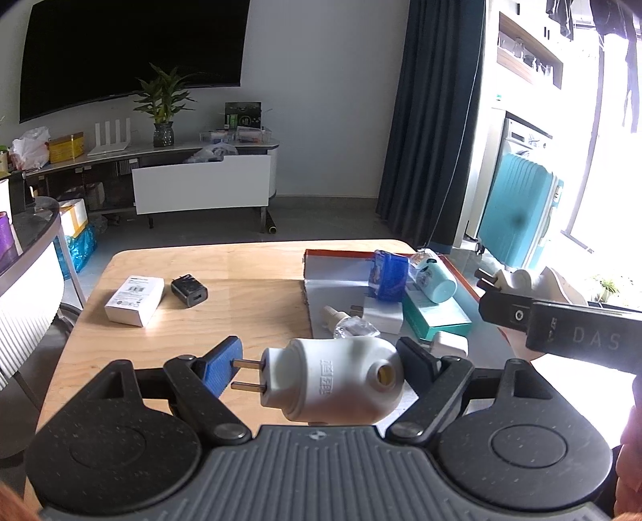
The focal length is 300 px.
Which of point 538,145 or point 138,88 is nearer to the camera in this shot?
point 138,88

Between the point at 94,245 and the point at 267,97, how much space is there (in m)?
1.125

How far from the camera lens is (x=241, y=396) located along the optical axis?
25.9 centimetres

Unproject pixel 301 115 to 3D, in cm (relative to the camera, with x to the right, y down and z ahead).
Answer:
(-10.1, -85.1, 143.5)

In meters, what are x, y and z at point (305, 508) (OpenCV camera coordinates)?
(-0.002, 0.039, 0.039)

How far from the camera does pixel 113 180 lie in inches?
48.71

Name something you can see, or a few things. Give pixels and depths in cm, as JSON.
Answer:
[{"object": "white adapter", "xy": [450, 342], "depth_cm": 28.8}, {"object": "white plug-in heater", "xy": [333, 381], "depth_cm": 11.2}, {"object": "bench", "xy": [224, 321], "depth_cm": 34.5}, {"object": "tray", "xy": [321, 256], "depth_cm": 42.4}]

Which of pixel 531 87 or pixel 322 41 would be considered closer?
pixel 322 41

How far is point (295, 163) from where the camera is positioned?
5.205 feet

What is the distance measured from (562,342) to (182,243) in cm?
138.1

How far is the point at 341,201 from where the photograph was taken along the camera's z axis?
1.768 meters

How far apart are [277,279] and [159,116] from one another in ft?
3.820

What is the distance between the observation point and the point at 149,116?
117.6 cm

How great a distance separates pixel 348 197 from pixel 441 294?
1.514 metres

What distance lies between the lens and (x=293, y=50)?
1.221 meters

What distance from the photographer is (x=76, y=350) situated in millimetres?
259

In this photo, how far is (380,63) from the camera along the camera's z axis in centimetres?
133.9

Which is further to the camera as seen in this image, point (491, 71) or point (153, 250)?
point (491, 71)
